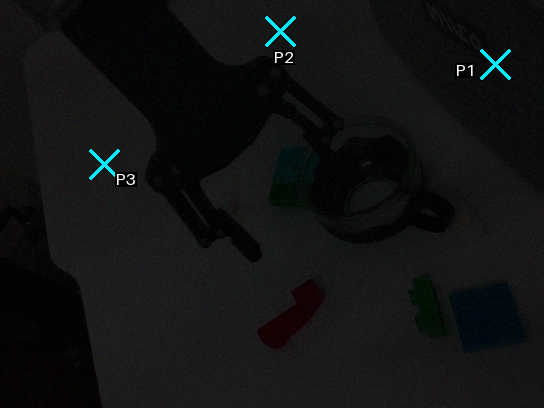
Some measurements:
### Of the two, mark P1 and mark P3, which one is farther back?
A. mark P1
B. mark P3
B

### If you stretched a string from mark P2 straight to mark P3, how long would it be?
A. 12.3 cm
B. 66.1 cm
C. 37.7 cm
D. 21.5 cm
D

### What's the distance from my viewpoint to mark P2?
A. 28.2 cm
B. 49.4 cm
B

